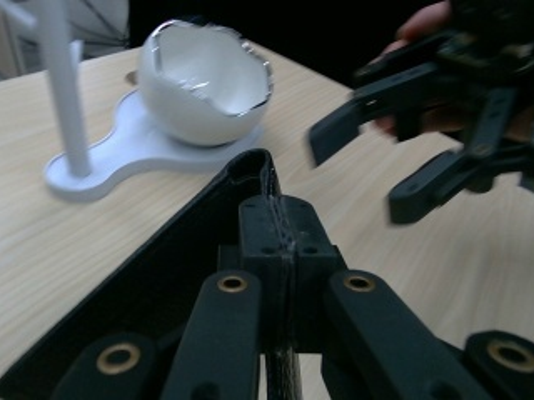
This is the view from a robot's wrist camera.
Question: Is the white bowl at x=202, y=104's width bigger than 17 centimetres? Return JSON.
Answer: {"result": false}

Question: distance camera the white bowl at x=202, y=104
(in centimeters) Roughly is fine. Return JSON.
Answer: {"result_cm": 32}

